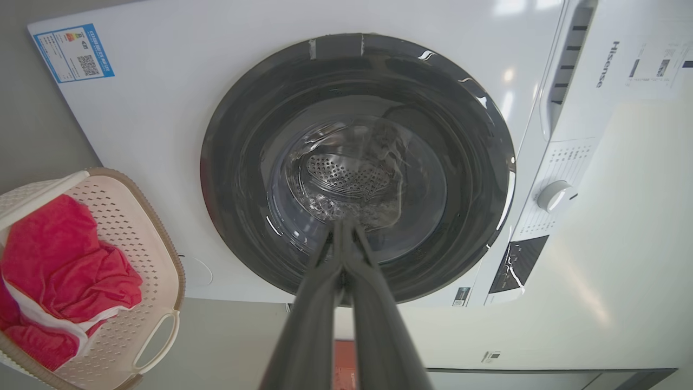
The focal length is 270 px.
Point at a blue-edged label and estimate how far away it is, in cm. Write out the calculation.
Pixel: (71, 46)
Edges: (68, 28), (78, 80)
Span in pixels = √((78 − 68)² + (80 − 28)²) = 53 px
Real span ≈ 7.4 cm
Distance = focal length × real span ÷ span in pixels = 270 × 7.4 ÷ 53 = 37.7 cm
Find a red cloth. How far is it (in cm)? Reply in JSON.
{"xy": [71, 271], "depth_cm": 39.4}
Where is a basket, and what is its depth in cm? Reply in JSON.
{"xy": [104, 370], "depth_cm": 39.5}
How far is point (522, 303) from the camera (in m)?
0.766
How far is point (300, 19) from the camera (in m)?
0.345
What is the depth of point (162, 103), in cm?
41.6
